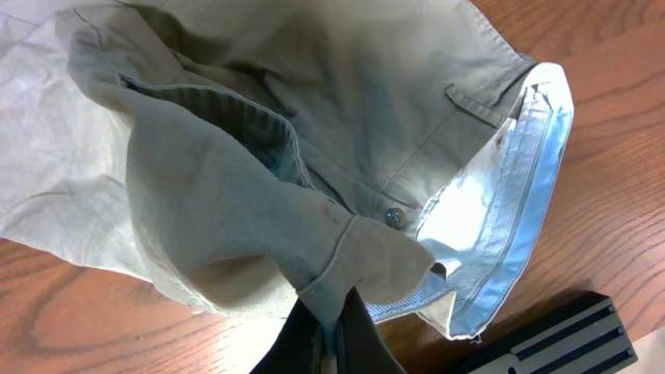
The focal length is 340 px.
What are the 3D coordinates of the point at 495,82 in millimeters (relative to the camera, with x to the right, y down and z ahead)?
(134, -84, 272)

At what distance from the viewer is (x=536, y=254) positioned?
304 mm

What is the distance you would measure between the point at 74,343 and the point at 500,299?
1.124 feet

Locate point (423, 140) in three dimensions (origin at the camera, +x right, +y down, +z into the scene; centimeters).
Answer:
(7.8, -3.7, 28.0)

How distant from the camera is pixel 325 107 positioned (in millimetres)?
293

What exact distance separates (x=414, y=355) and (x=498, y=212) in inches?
5.65

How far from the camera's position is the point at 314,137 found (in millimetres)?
290

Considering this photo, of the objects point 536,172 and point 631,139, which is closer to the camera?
point 536,172

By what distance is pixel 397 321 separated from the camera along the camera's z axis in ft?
0.95

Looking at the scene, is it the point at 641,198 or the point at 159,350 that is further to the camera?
the point at 641,198

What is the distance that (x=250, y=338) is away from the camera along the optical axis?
0.28m

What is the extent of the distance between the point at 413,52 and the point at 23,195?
0.34 metres

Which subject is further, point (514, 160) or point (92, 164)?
point (514, 160)

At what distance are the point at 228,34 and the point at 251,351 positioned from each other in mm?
267

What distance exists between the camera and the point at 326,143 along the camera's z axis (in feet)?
0.95

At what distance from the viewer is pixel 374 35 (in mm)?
290

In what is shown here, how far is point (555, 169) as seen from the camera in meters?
0.28

